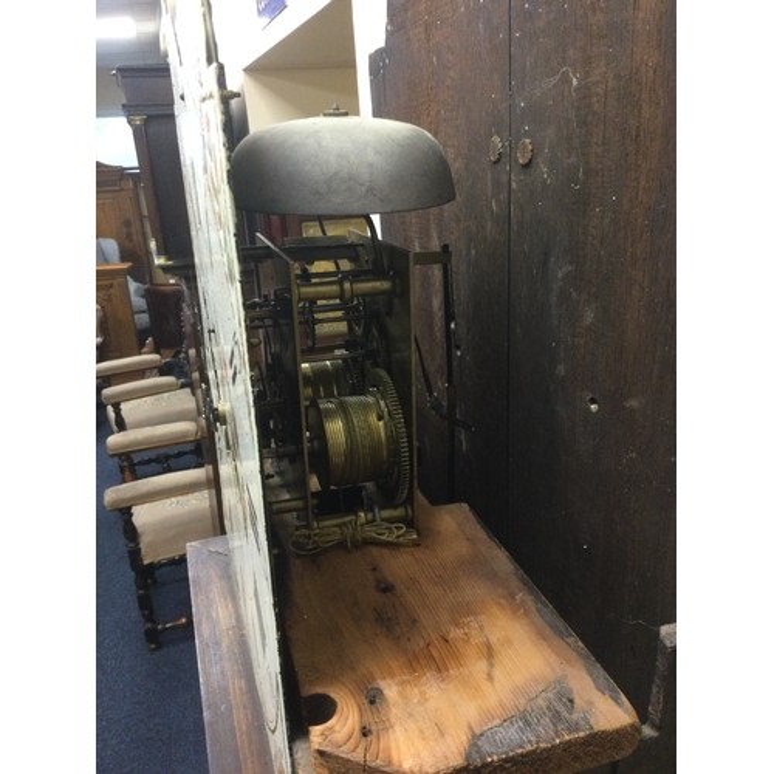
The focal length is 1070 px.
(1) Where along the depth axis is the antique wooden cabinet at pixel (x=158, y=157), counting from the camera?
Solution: approx. 3.56 m
